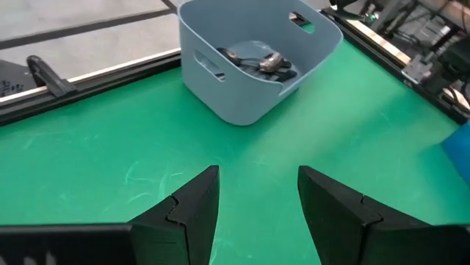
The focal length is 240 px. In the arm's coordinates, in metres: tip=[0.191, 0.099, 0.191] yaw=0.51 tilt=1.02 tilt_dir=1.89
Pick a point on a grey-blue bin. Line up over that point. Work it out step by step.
Grey-blue bin: pixel (228, 24)
Going straight down, the gripper lands at: (195, 255)
Error right in the picture ~ 0.011 m
Error up in the picture ~ 0.370 m
Picture right, in the arm's axes = (cos(yaw), sin(yaw)) = (cos(0.51), sin(0.51)) = (0.873, 0.488)
Picture up, in the arm's axes = (-sin(yaw), cos(yaw)) = (-0.488, 0.873)
Move = error right * picture right + error up * picture up = 0.011 * (0.873, 0.488) + 0.370 * (-0.488, 0.873) = (-0.171, 0.328) m
Goal = tip + move = (0.191, 0.099) + (-0.171, 0.328) = (0.020, 0.427) m
Length of the move = sqrt((-0.171)**2 + 0.328**2) = 0.370 m
Already lined up (within 0.02 m)? 0.370 >= 0.02, so no
